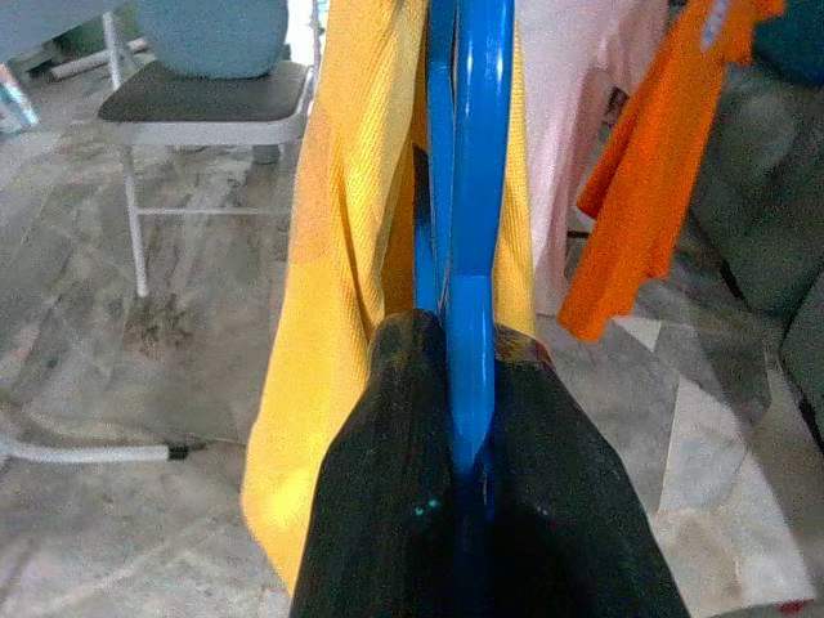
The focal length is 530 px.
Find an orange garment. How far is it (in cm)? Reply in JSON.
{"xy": [645, 168], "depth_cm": 74.0}
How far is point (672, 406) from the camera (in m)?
1.024
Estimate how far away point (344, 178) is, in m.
0.110
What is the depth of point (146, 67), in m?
1.069
